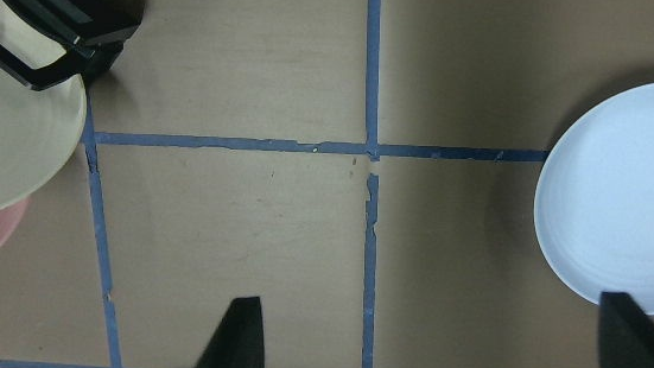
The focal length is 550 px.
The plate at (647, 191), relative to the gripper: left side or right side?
right

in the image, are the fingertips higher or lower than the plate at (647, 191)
lower

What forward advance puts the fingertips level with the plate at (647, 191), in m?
0.292

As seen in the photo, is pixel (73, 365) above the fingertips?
no

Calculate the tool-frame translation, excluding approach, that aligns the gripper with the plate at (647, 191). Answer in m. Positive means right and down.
(0.207, 0.042)

